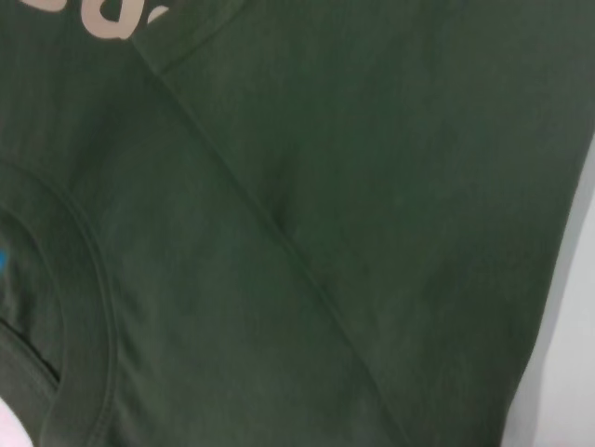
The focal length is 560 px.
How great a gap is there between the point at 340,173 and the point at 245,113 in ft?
0.157

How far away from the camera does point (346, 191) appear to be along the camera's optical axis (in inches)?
8.63

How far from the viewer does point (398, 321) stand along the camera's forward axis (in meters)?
0.211

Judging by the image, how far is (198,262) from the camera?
235mm

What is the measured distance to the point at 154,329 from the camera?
0.785 ft

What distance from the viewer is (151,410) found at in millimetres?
238

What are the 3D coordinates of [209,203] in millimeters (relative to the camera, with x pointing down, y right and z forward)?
(-9, -39, 235)

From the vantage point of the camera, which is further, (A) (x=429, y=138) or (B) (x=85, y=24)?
(B) (x=85, y=24)

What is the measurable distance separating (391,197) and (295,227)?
0.131 ft

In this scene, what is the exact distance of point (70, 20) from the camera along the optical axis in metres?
0.262

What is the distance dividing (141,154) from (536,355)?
176 mm

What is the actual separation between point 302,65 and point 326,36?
1.5 cm

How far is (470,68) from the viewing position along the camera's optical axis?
8.22 inches

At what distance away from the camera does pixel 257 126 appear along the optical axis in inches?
9.08

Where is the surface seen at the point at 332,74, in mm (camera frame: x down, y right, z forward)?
(-60, 12, 223)

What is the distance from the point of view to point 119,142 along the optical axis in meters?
0.249

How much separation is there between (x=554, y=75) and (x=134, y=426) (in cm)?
21.4

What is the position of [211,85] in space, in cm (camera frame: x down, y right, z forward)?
(-5.9, -3.8, 23.7)

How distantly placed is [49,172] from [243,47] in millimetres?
106

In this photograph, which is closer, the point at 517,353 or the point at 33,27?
the point at 517,353
